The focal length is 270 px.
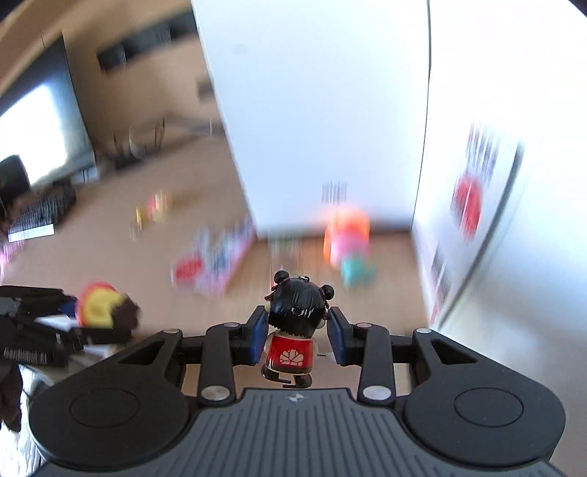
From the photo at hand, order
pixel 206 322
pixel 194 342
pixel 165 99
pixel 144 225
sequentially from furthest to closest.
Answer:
pixel 165 99
pixel 144 225
pixel 206 322
pixel 194 342

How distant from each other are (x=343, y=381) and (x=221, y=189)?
0.361m

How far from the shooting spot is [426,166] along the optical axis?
268 millimetres

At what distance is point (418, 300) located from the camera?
27.8 cm

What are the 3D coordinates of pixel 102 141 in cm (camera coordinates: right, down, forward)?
(-60.8, -34.0, 62.8)

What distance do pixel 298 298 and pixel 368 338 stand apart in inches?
1.62

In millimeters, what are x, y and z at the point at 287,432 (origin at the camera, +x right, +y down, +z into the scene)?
(-2, 36, 46)

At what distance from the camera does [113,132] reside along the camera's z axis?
2.025 ft

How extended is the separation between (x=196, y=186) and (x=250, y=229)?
17.6 centimetres

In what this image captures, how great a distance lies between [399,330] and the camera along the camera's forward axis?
257 mm

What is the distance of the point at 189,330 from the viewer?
0.897ft

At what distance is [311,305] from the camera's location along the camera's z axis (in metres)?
0.119

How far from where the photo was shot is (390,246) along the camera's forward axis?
330 mm

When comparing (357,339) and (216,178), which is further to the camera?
(216,178)

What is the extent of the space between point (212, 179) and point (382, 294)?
0.363 metres

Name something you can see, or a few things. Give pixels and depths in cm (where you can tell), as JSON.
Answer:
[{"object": "little doll keychain", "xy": [295, 323], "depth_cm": 11.7}, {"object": "white box", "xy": [323, 110]}, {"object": "wooden desktop", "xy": [110, 257], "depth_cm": 38.0}]

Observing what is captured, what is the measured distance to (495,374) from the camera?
0.179 ft

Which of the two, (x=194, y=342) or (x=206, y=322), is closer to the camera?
(x=194, y=342)
